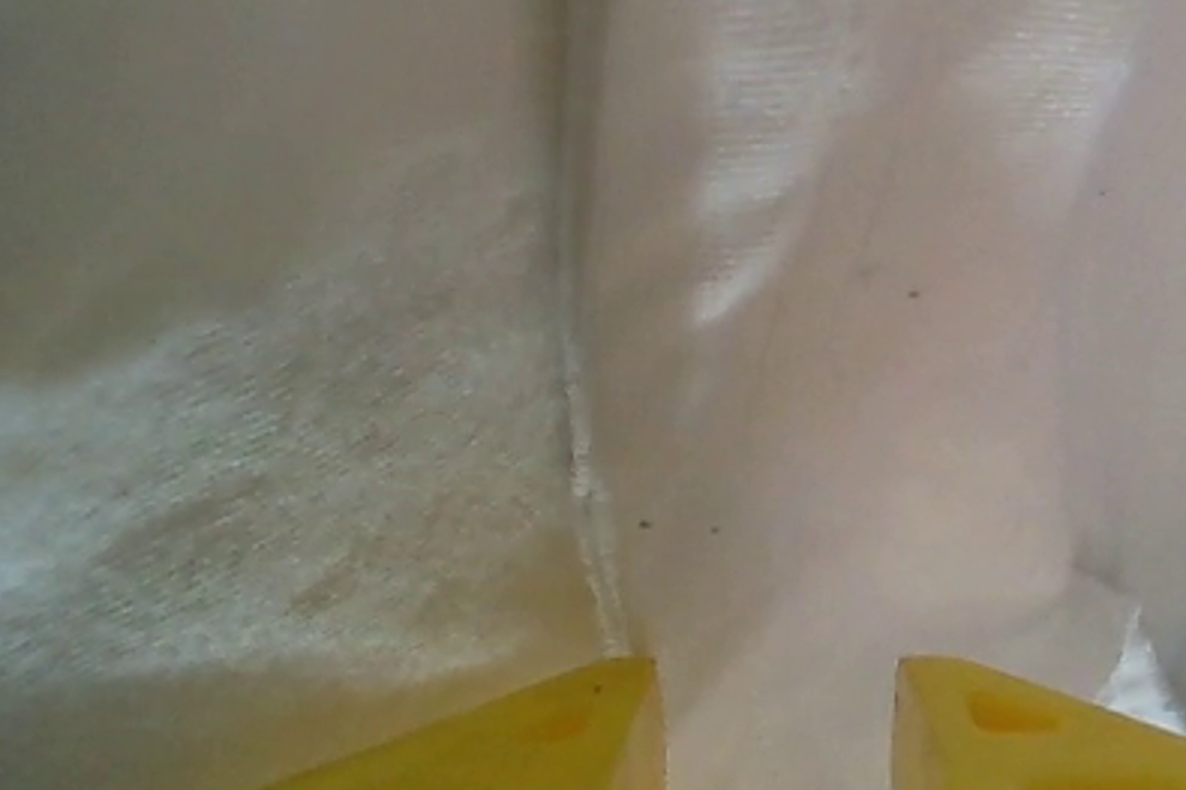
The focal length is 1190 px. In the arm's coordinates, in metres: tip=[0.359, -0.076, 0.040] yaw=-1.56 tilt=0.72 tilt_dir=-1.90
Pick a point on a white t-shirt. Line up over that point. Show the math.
White t-shirt: pixel (998, 160)
Spot straight below the gripper: (675, 607)
Gap right in the picture ≈ 0.039 m
Gap up in the picture ≈ 0.029 m
Picture right, in the arm's axes = (cos(yaw), sin(yaw)) = (cos(-1.56), sin(-1.56)) = (0.011, -1.000)
Picture up, in the arm's axes = (-sin(yaw), cos(yaw)) = (1.000, 0.011)
Move = gap right × picture right + gap up × picture up = 0.039 × (0.011, -1.000) + 0.029 × (1.000, 0.011) = (0.029, -0.039) m
New position = tip + move = (0.359, -0.076) + (0.029, -0.039) = (0.388, -0.115) m
Distance to move = √(0.029² + (-0.039)²) = 0.049 m
Already lined up (within 0.02 m)? 0.049 ≥ 0.02, so no
